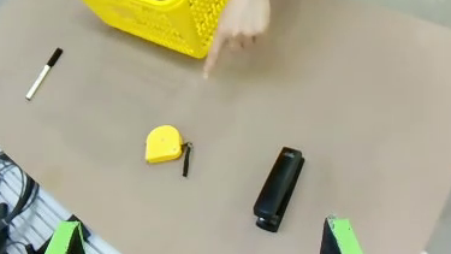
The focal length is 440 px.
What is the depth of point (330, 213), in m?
0.579
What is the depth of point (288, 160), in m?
0.600
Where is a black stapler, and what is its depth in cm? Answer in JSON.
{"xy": [272, 202], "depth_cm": 56.8}
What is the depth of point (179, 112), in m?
0.755
